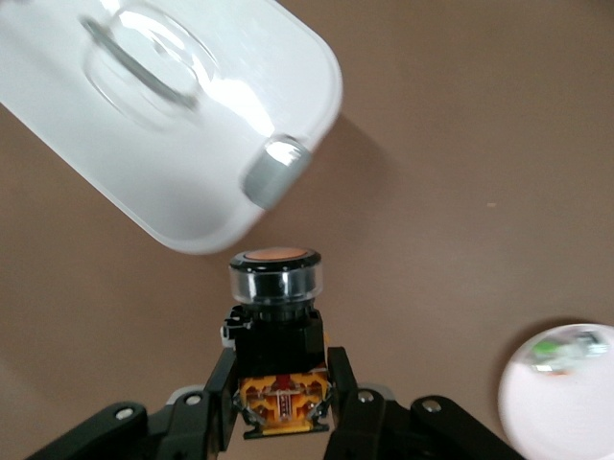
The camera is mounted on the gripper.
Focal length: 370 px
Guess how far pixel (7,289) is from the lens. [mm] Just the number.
519

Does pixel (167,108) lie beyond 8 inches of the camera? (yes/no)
Yes.

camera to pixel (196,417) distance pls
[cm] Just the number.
10.7

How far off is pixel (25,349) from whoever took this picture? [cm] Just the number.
51.1

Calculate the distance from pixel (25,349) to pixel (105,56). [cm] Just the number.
42.1

